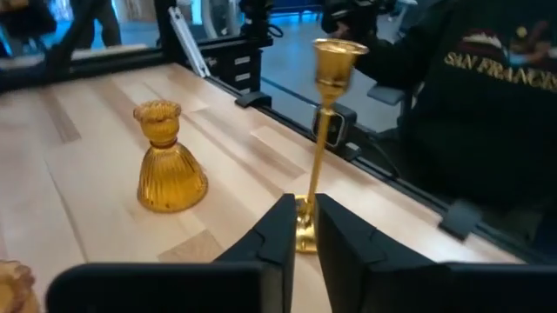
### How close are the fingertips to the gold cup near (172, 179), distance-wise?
About 21.0cm

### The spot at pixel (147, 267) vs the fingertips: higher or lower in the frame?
Lower

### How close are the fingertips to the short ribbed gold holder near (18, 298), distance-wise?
About 12.6cm

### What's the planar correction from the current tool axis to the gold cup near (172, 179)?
Left: 11.9cm, down: 6.0cm

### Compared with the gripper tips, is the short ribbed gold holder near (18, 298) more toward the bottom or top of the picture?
Bottom

